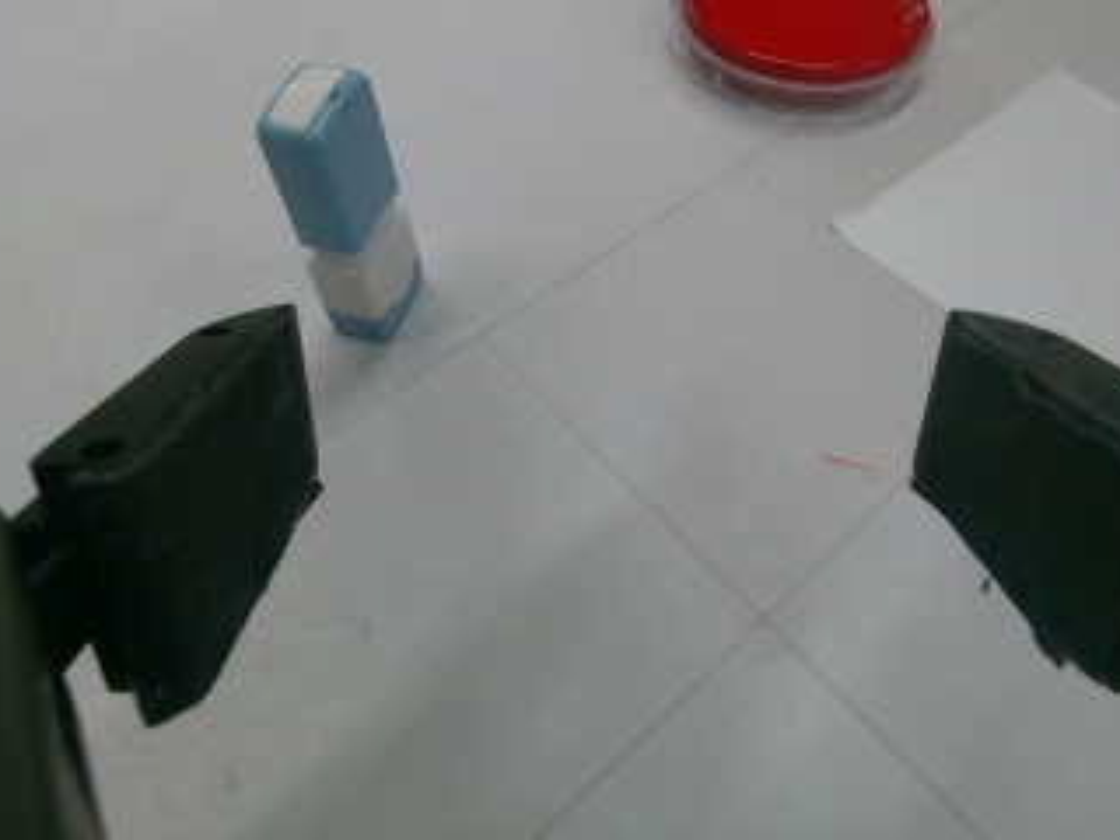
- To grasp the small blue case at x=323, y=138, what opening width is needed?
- 24 millimeters
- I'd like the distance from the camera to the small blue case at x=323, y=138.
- 137 millimeters
